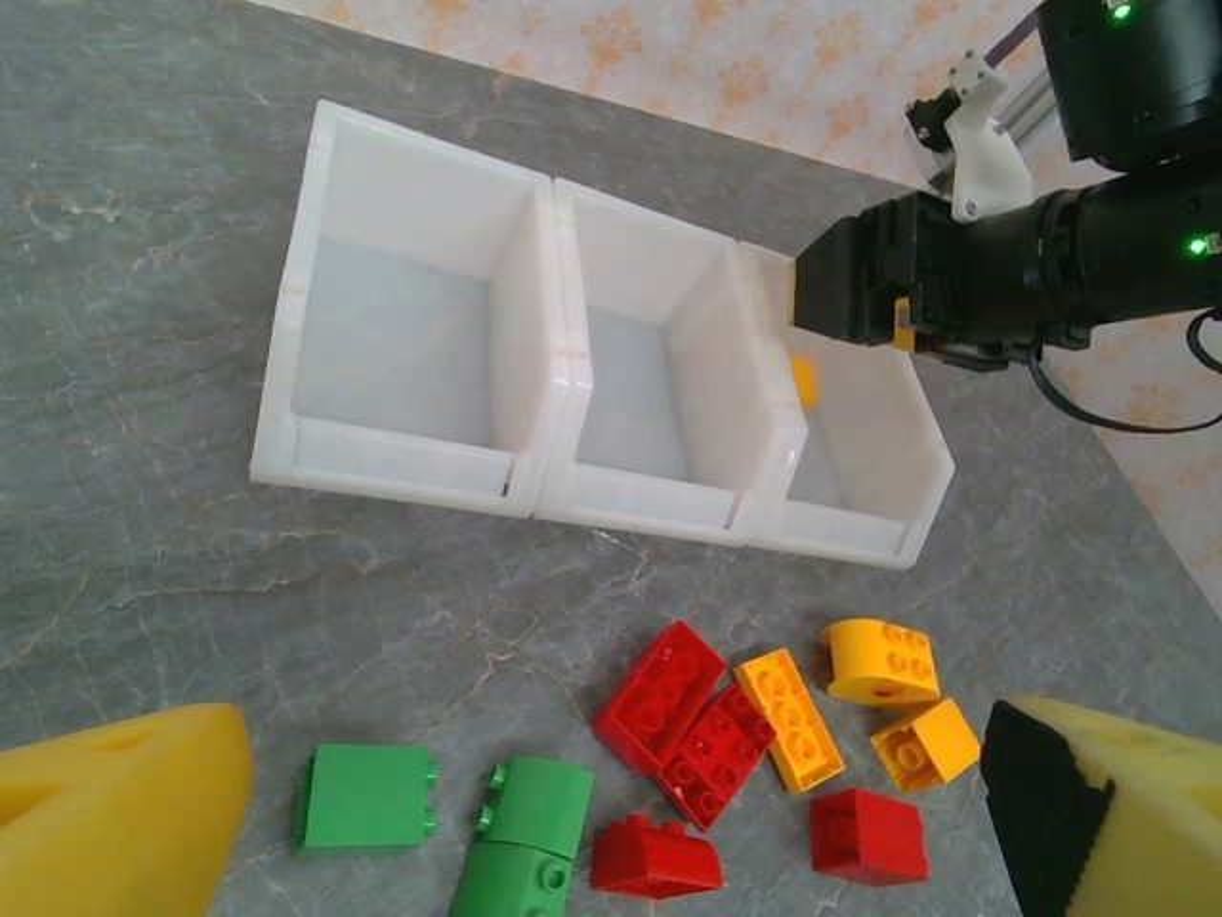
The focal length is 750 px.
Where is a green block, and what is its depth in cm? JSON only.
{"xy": [363, 803], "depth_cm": 24.9}
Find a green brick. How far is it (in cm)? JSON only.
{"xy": [537, 807], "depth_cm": 27.8}
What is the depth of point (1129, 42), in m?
0.251
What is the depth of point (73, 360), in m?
0.316
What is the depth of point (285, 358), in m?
0.284
